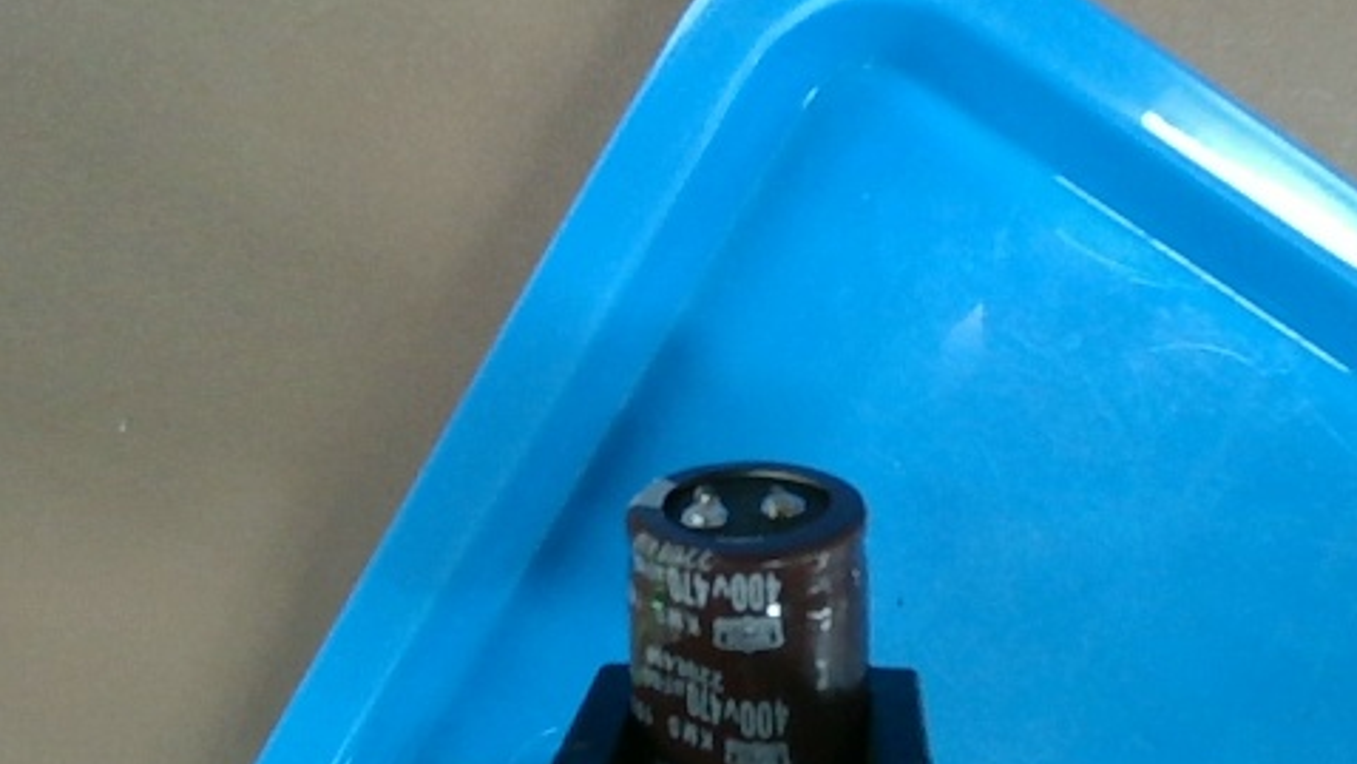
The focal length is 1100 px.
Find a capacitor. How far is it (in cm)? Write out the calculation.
Location: (750, 711)
Endpoints: (640, 725), (867, 722)
Size in pixels = sqrt((867 - 640)^2 + (725 - 722)^2) = 227 px
True size ≈ 2.9 cm
Depth = focal length * true size / size in pixels = 1100 * 2.9 / 227 = 14.1 cm
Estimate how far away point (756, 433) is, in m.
0.214
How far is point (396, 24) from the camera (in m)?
0.199
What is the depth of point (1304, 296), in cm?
20.0
